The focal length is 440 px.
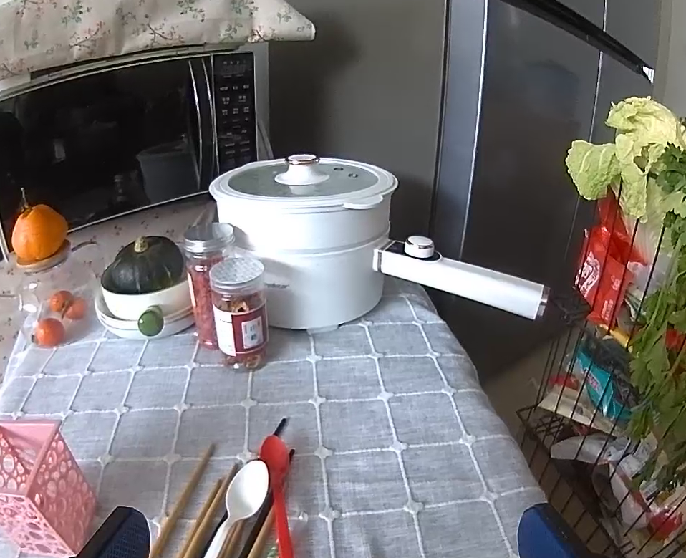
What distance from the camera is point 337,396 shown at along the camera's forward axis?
452mm

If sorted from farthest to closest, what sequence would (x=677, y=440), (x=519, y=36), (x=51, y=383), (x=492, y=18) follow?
(x=519, y=36) → (x=492, y=18) → (x=51, y=383) → (x=677, y=440)

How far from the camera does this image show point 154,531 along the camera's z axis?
0.972 ft

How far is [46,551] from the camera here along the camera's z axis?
0.827 ft

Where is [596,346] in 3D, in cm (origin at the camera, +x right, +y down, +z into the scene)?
(28.2, 6.1, 43.1)

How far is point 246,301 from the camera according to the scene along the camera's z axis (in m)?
0.450

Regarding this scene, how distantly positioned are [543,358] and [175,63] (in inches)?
39.54

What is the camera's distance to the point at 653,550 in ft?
1.079

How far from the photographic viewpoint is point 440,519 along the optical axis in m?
0.318

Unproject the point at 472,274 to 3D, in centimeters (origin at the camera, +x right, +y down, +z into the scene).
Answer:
(14.7, -0.9, 48.9)

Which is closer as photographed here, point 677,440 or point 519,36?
point 677,440

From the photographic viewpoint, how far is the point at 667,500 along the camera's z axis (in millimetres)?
322

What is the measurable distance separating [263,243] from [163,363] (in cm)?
18.6

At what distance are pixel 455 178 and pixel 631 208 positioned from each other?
0.346m

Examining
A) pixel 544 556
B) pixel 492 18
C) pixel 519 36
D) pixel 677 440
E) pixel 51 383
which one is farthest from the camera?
pixel 519 36

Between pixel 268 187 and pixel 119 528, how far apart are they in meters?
0.481

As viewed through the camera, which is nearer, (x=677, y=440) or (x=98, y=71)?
(x=677, y=440)

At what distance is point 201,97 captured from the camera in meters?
0.643

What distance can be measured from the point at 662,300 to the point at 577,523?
352mm

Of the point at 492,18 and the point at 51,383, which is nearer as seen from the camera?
the point at 51,383

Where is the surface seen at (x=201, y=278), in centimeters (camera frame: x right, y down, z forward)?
(-15.7, -0.5, 47.8)

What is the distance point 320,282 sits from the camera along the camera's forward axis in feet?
1.681

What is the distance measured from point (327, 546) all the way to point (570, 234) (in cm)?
88.1
